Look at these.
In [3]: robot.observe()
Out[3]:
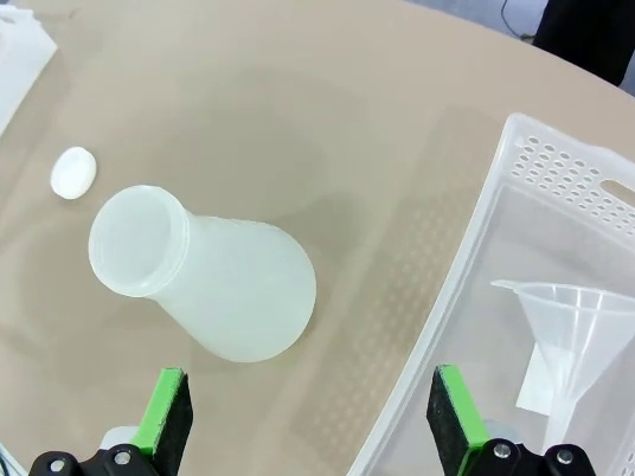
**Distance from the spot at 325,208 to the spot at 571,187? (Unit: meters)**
About 0.190 m

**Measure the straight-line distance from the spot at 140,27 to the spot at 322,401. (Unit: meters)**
About 0.442 m

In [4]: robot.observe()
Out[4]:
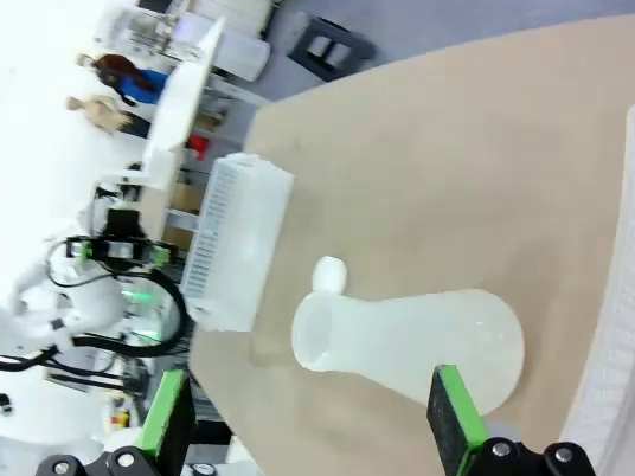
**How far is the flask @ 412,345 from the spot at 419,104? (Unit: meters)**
About 0.319 m

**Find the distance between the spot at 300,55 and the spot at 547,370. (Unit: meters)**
About 1.997 m

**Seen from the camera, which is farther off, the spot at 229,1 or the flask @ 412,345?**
The spot at 229,1

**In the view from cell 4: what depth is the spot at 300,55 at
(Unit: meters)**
About 1.986 m

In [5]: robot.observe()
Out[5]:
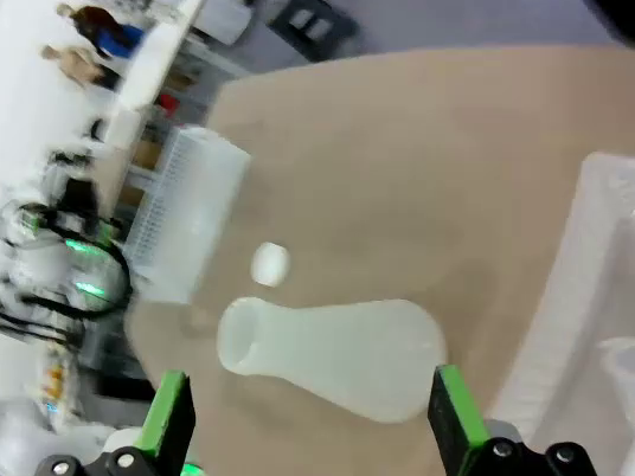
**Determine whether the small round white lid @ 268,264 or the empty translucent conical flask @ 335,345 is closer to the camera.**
The empty translucent conical flask

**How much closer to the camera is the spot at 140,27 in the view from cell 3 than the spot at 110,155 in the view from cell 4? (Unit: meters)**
3.046 m

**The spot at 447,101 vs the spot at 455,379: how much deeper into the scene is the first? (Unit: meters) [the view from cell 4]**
About 0.314 m

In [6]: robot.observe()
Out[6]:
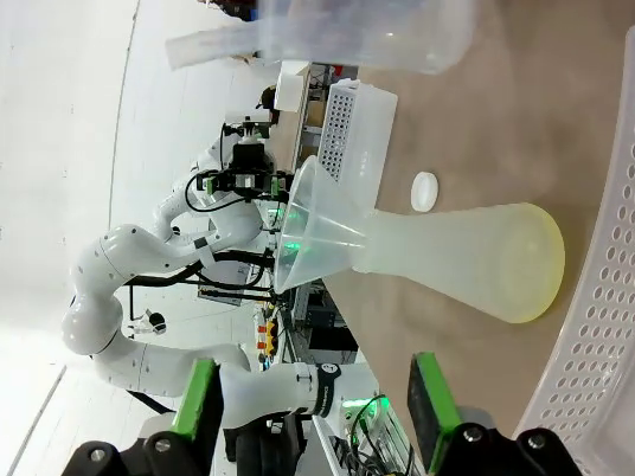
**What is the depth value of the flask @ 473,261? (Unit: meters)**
About 0.301 m

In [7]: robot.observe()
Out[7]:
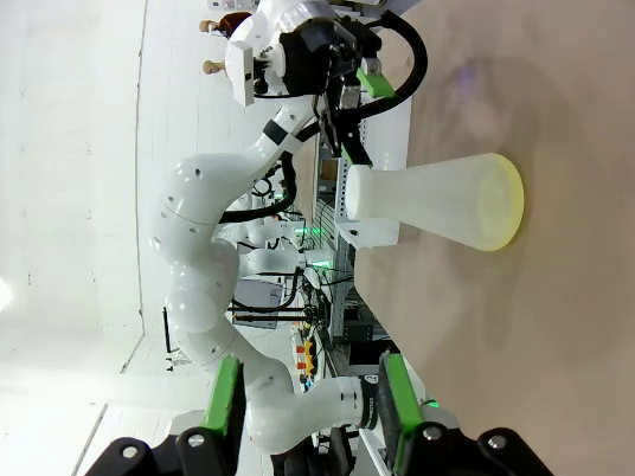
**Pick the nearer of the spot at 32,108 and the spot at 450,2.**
The spot at 450,2

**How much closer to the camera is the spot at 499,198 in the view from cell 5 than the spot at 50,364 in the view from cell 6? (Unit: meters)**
2.655 m

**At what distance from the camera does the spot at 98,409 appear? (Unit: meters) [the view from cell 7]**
About 2.907 m

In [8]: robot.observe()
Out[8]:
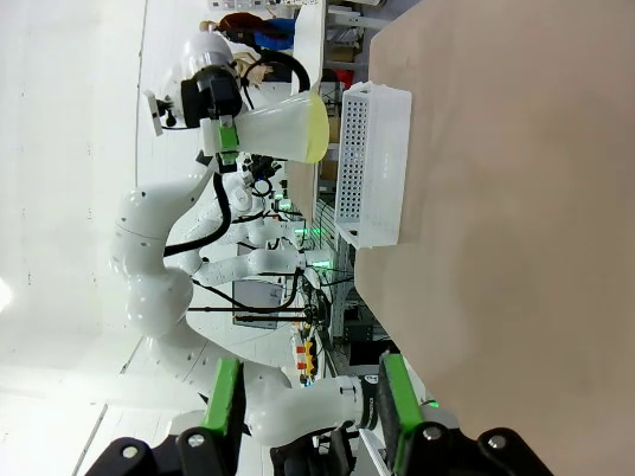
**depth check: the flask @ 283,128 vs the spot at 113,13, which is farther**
The spot at 113,13

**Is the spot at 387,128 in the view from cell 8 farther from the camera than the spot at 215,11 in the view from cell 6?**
No

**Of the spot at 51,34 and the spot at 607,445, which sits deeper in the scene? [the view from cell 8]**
The spot at 51,34

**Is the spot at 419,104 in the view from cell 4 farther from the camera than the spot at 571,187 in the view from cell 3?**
Yes

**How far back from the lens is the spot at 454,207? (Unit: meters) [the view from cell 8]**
About 0.546 m

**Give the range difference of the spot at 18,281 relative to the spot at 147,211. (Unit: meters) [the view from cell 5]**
About -0.167 m

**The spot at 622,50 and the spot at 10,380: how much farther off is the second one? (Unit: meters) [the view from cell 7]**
About 2.686 m

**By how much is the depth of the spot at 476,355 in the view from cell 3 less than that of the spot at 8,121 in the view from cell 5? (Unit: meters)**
2.618 m

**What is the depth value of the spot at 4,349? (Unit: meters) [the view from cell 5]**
About 2.265 m

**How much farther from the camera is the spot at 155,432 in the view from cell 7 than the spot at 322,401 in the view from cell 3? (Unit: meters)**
2.602 m

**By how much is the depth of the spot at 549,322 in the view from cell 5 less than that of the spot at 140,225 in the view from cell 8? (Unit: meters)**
0.445 m

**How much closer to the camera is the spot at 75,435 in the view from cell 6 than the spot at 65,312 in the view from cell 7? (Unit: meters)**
1.411 m

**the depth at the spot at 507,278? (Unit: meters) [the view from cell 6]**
About 0.303 m

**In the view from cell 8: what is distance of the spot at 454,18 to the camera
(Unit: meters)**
About 0.522 m

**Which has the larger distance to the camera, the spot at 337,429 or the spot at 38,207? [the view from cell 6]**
The spot at 38,207

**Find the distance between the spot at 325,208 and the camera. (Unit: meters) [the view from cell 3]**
About 0.332 m

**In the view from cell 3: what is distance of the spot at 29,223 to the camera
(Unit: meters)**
About 0.387 m

